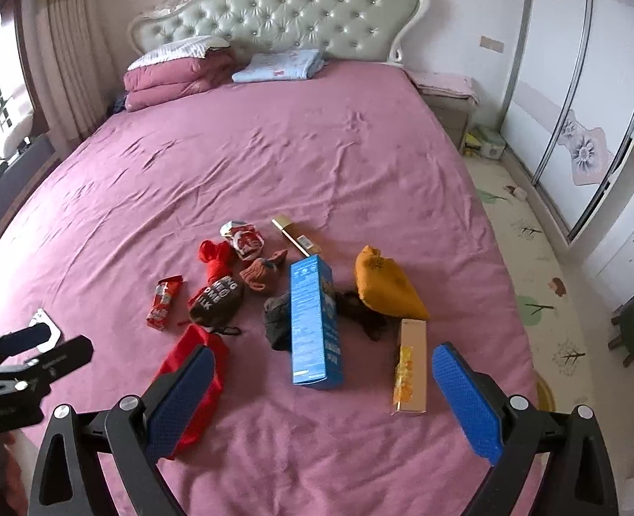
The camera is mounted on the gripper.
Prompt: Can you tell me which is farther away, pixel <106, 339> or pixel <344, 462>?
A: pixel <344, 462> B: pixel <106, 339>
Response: B

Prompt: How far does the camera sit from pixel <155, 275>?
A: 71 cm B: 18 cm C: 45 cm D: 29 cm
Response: C

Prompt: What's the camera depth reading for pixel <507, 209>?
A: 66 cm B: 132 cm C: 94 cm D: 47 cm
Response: B

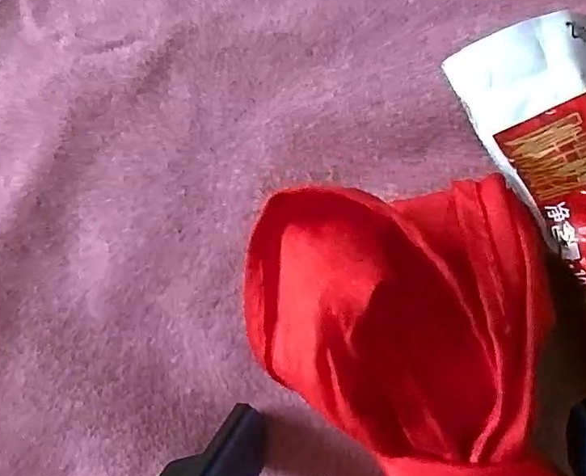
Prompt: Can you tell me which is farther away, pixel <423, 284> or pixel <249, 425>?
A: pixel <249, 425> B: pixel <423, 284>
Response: A

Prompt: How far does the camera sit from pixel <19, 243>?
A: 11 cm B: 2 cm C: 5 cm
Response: A

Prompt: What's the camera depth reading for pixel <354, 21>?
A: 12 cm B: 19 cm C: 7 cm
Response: A

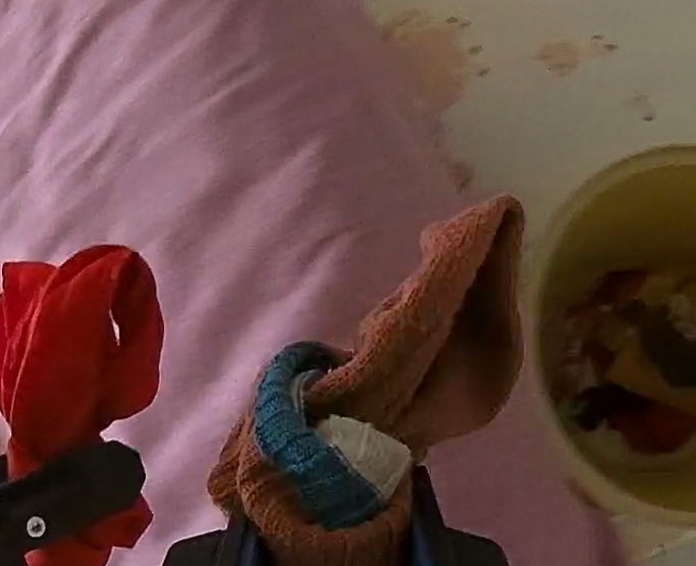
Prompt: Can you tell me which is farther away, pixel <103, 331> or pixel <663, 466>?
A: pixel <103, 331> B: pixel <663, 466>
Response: B

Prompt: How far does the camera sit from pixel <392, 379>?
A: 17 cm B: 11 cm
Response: B

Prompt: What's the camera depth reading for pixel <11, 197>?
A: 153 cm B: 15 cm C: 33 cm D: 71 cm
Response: C

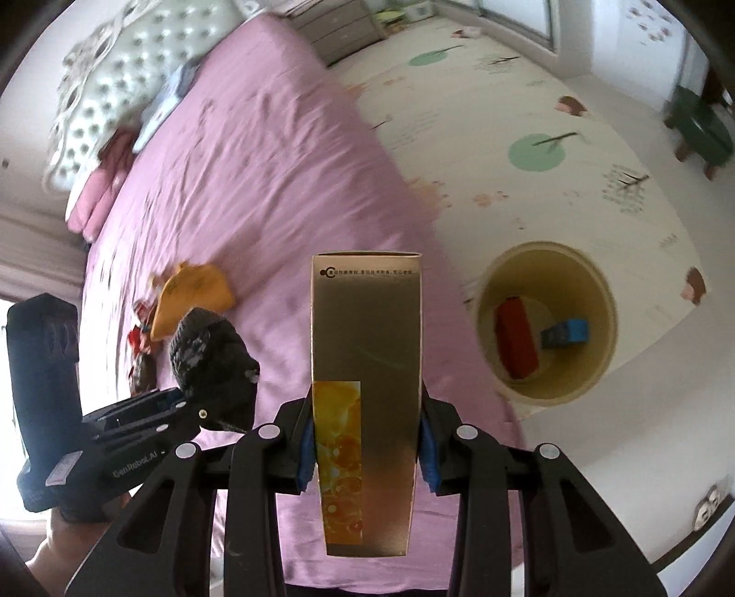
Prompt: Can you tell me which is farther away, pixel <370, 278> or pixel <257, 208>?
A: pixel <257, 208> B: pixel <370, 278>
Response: A

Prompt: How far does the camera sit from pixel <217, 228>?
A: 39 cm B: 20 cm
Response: A

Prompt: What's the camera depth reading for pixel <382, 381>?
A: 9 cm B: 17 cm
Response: A

